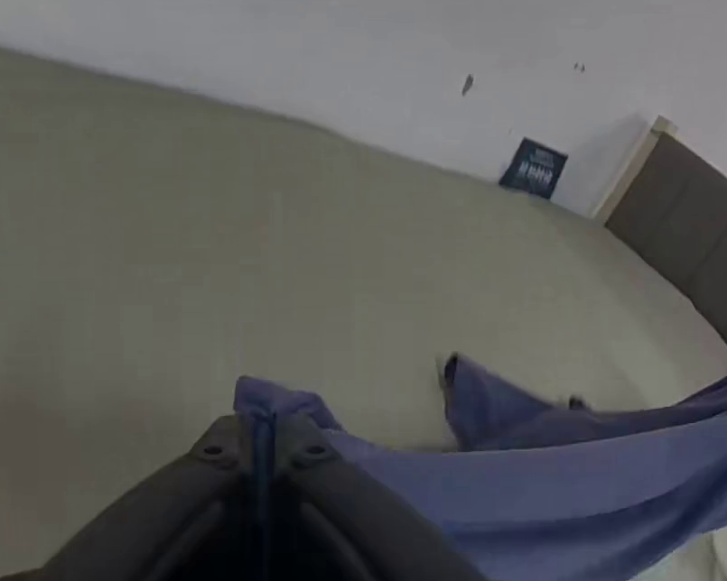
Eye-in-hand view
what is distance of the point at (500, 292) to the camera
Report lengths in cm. About 74 centimeters
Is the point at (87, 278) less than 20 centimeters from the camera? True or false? False
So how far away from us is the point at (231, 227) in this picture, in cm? About 56 centimeters
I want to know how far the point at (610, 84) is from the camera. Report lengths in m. About 1.14 meters
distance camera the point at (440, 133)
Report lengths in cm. About 108 centimeters
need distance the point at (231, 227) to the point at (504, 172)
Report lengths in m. About 0.85 meters
